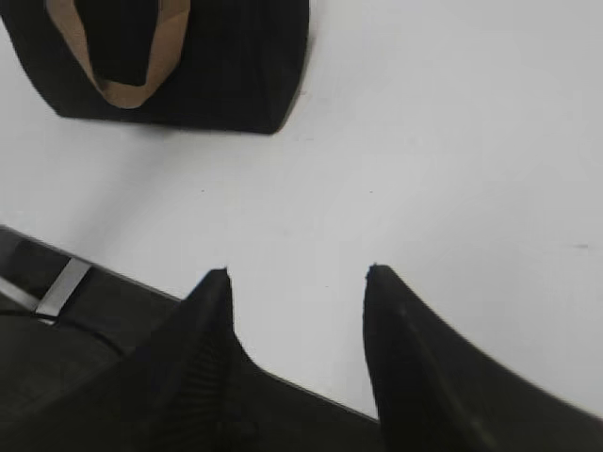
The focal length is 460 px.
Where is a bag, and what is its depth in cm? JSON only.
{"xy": [217, 66], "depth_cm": 38.2}
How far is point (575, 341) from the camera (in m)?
0.30
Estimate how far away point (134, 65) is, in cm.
39.7
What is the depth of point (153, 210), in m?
0.40
